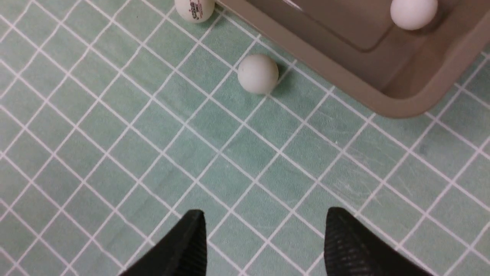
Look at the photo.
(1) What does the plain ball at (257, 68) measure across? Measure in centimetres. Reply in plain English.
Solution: Looks like 3.9 centimetres.
